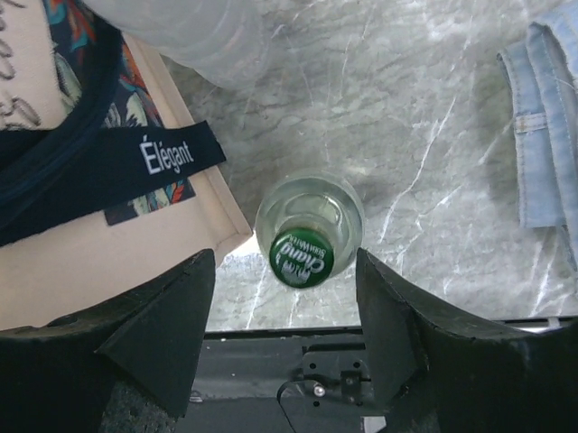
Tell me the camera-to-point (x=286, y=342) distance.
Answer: 33.6 cm
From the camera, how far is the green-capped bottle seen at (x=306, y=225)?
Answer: 14.7 cm
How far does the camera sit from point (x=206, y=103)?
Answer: 30.4 cm
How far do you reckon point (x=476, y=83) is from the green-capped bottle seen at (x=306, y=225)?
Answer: 22.1 cm
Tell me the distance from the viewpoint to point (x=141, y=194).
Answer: 18.9 cm
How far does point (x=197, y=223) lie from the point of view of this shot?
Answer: 26.3 cm
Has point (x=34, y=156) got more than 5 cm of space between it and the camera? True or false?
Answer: true
